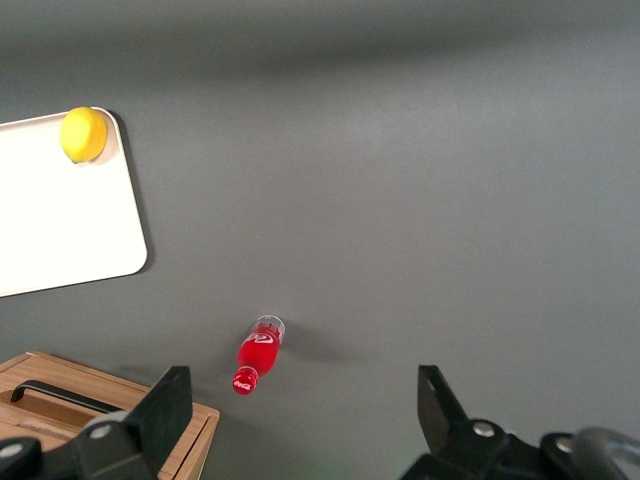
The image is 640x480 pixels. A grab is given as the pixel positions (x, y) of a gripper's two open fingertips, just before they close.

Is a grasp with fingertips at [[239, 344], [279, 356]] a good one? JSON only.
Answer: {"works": false, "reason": "misses"}

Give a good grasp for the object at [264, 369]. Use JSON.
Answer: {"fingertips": [[225, 358], [275, 379]]}

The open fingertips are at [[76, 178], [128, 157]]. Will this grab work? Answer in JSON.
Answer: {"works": false, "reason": "misses"}

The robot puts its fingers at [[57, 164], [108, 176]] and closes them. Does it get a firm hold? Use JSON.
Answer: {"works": false, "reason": "slips"}

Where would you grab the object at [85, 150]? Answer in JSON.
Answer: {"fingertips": [[91, 106], [95, 165]]}

